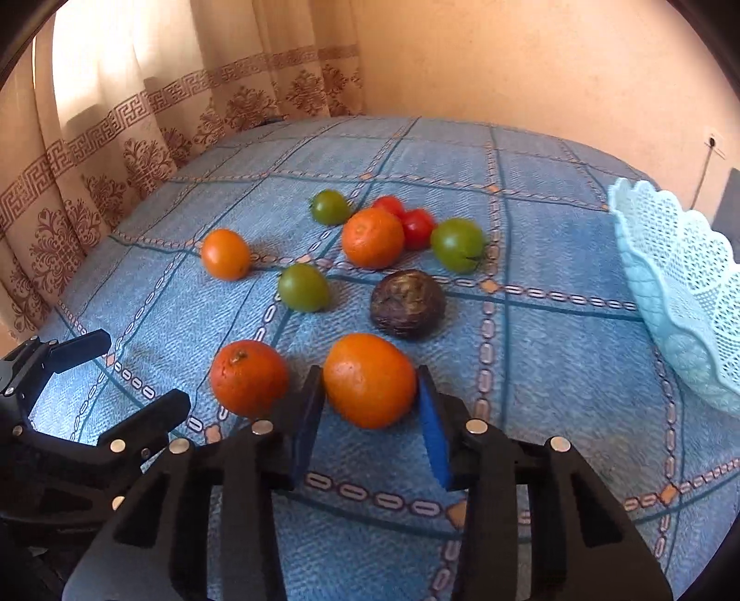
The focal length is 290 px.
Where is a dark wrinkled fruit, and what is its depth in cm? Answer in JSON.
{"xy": [407, 301], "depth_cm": 13.6}
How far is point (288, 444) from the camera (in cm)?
7.1
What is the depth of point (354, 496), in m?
0.099
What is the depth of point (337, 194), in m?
0.207
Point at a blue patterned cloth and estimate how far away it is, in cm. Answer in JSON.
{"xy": [543, 341], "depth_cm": 13.3}
